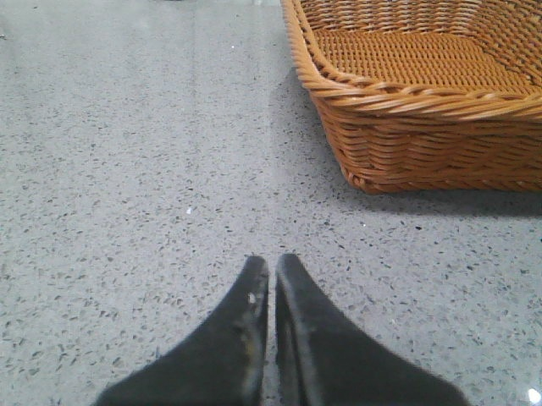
Of the surface at (221, 116) and the surface at (319, 342), the camera is farther from the surface at (221, 116).
Between the surface at (344, 104) and the surface at (2, 156), the one that comes first in depth is the surface at (344, 104).
The surface at (259, 222) lies at roughly 20.1 centimeters from the camera.
The camera sees the surface at (384, 214) at a depth of 21.1 centimeters.
Measured from the camera, the surface at (389, 195) is 22.2 centimeters away.
The 3D distance between the surface at (2, 156) and the surface at (344, 104) comes to 19.5 centimeters.
